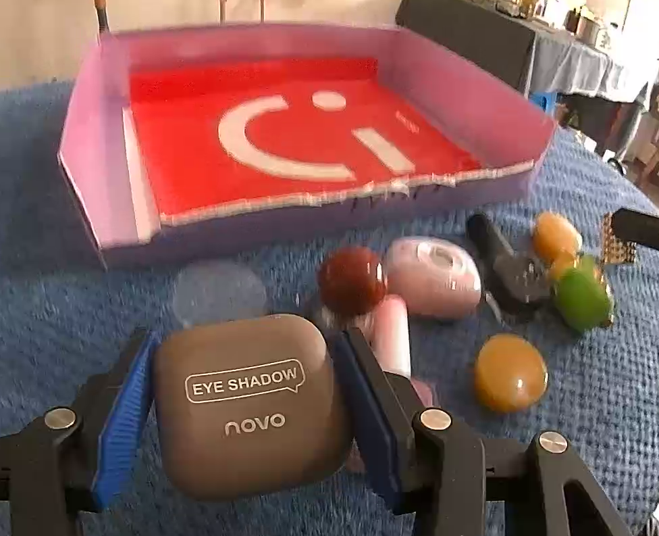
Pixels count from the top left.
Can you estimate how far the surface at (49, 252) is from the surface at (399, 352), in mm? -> Approximately 186 mm
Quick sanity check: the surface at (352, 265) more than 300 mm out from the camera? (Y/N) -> N
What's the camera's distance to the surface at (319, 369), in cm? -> Approximately 10.7 cm
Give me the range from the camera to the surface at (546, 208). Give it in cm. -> Approximately 30.7 cm
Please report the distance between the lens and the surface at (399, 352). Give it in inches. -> Approximately 6.7 in
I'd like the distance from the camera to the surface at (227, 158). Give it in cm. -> Approximately 27.9 cm
